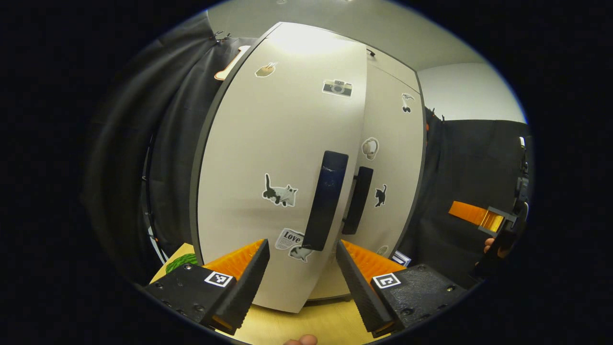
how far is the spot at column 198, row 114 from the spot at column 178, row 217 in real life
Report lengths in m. Close to 0.483 m.
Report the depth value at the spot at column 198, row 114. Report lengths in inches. Approximately 17.6 in.
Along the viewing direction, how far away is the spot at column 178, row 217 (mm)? That's 453 mm.
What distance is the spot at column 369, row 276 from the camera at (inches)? 3.0 in.
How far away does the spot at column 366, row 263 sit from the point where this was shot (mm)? About 93 mm from the camera.
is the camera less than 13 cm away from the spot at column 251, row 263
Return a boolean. True
